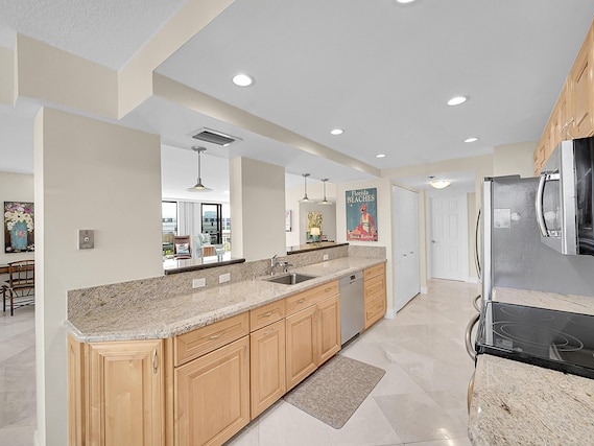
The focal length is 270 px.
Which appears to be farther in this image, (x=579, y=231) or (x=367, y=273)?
(x=367, y=273)

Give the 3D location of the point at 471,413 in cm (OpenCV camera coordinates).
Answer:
(49, 54, 78)

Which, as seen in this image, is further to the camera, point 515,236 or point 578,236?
point 515,236

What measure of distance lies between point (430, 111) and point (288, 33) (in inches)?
57.1

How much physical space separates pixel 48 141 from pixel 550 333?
2847mm

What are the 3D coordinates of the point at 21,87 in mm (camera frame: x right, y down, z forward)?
(-1529, -752, 1401)

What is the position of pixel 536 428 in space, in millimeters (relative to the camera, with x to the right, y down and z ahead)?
(601, 520, 711)

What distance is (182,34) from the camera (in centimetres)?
130

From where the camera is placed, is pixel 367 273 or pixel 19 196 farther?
pixel 19 196

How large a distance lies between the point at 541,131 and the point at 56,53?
395 cm

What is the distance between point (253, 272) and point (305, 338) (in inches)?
33.8

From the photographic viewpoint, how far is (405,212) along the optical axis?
4.91 m

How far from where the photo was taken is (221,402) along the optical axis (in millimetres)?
1704

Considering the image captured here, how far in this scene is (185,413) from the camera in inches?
59.0

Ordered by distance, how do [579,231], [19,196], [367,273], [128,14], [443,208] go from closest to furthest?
[579,231] < [128,14] < [367,273] < [19,196] < [443,208]

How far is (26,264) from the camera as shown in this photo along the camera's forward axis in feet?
14.2

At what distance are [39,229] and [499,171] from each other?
14.1 feet

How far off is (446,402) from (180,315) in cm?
224

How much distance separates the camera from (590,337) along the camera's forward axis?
122 cm

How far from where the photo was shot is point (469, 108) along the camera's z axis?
216 centimetres

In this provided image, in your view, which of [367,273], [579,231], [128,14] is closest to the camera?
[579,231]

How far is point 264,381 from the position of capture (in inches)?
80.1

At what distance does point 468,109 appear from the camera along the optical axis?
2.18 metres
